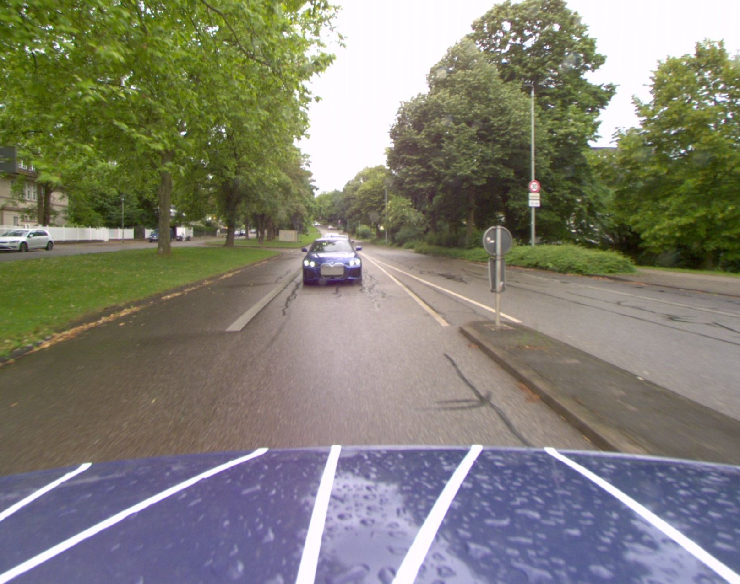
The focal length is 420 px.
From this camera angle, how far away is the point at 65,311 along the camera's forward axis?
8218 millimetres

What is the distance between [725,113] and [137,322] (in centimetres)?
2490

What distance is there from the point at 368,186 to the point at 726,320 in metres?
51.2

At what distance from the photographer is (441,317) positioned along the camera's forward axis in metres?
8.38

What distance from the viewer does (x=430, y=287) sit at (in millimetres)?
12911

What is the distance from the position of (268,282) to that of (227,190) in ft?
64.6

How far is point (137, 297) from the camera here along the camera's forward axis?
10015mm

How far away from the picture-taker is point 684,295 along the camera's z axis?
13.2 metres

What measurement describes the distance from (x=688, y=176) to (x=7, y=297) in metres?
26.0

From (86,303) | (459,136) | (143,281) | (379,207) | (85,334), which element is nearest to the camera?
(85,334)

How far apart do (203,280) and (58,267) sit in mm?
5556

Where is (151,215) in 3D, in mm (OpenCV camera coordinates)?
(-32048, -11081, 57406)

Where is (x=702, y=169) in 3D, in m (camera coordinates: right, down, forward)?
(14.93, -5.64, 19.68)

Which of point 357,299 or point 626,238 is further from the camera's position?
point 626,238

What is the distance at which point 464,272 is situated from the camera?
1879cm

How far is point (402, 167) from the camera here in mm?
26301

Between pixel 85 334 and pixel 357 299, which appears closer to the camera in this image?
pixel 85 334

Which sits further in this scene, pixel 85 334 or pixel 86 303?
pixel 86 303

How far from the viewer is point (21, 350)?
587 cm

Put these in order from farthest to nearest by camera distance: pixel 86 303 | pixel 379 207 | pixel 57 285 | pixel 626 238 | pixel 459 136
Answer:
pixel 379 207 → pixel 626 238 → pixel 459 136 → pixel 57 285 → pixel 86 303

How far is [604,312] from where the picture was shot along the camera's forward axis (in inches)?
377

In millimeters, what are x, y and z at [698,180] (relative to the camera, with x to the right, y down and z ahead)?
(14653, -5130, 19591)

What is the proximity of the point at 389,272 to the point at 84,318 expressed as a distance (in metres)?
11.9
